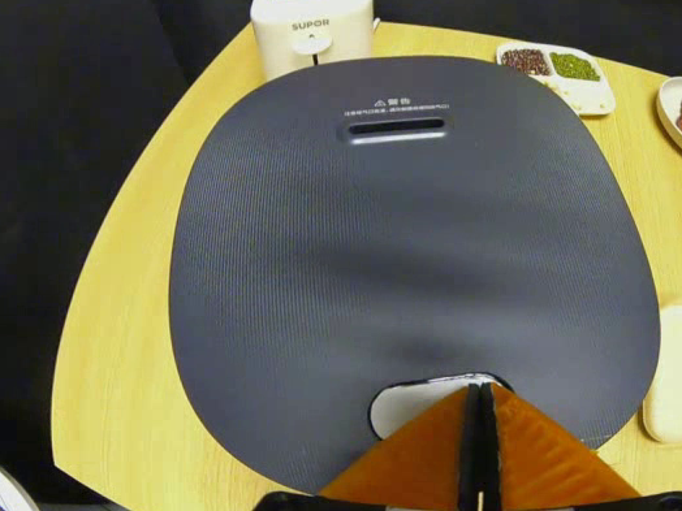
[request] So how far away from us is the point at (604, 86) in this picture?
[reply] 41 centimetres
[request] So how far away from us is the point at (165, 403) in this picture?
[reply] 33 centimetres
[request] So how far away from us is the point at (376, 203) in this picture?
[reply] 17 centimetres
